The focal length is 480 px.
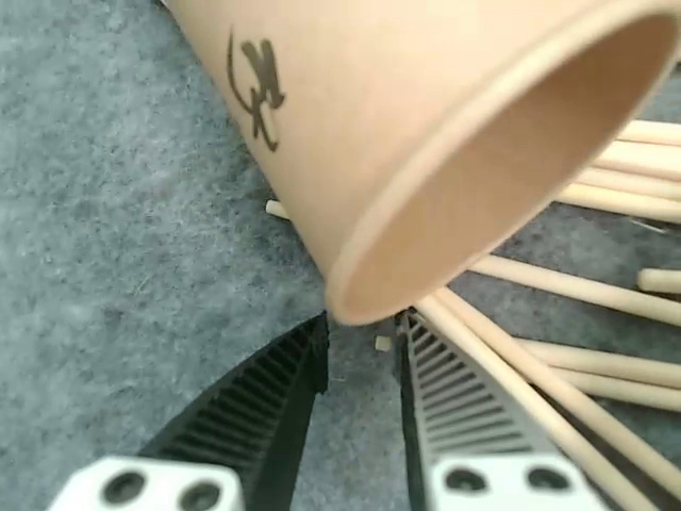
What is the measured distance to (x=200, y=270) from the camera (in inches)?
5.62

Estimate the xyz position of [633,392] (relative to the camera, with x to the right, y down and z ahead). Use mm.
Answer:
(72, 34, 118)

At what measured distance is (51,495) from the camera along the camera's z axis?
0.474 ft

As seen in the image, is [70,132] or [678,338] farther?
[70,132]

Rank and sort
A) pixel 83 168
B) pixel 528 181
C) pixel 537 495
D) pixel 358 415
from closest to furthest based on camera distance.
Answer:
pixel 537 495 < pixel 528 181 < pixel 358 415 < pixel 83 168

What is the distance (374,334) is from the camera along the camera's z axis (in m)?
0.133

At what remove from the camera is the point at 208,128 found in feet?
0.478

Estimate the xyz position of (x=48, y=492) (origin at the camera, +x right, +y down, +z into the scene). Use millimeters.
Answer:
(-88, 72, 145)

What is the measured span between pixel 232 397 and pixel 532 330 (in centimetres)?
7.8

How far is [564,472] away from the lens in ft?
0.233

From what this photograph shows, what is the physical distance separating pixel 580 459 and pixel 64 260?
0.155 meters

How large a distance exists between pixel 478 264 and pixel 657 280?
4.3 centimetres

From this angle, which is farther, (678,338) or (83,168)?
(83,168)

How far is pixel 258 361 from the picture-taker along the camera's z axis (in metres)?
0.108

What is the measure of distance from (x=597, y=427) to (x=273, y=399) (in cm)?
8.0

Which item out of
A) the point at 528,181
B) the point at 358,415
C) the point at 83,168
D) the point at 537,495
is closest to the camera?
the point at 537,495

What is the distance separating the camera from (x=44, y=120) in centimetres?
15.6

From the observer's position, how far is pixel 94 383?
0.145 meters

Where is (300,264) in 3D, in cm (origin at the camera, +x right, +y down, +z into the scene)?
(-1.1, 0.3, 13.8)

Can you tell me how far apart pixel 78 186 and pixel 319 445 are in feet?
0.354

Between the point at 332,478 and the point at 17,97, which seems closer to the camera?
the point at 332,478

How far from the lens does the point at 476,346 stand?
0.401ft

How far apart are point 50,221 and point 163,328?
51 mm
